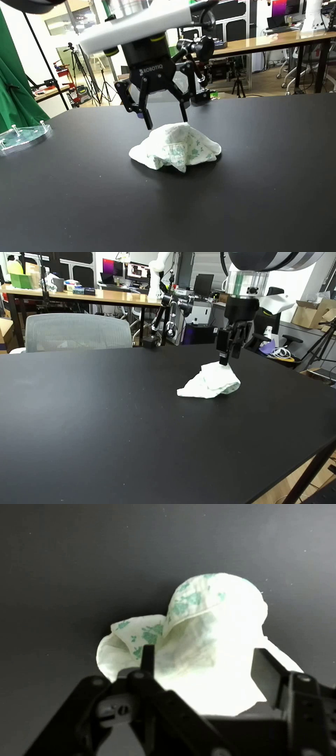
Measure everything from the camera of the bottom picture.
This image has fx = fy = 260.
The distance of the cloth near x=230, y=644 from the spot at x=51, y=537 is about 0.20 m.
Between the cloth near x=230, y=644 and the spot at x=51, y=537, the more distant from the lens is the spot at x=51, y=537.
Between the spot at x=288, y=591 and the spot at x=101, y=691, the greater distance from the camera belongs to the spot at x=288, y=591.
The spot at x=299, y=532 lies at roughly 0.24 m from the camera.
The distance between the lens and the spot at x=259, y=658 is 0.16 m.
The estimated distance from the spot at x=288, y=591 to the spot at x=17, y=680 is 0.32 m.
